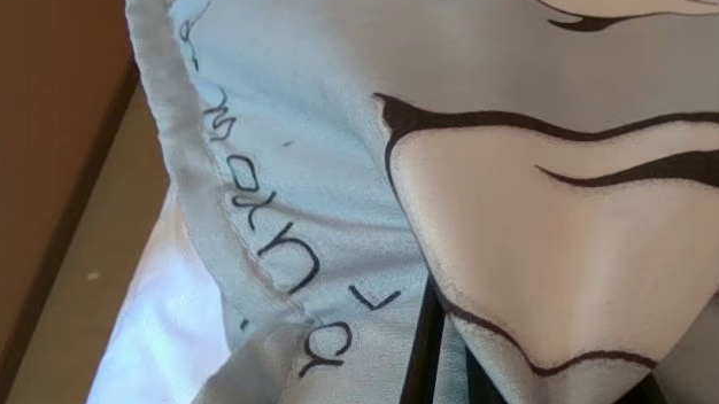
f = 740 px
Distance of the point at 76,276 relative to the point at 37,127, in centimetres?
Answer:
It's about 32.9cm.
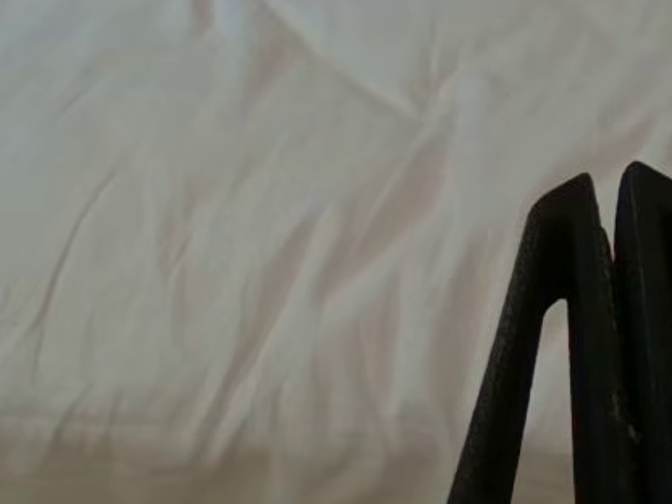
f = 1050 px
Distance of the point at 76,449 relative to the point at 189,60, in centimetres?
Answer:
It's about 18.5cm.
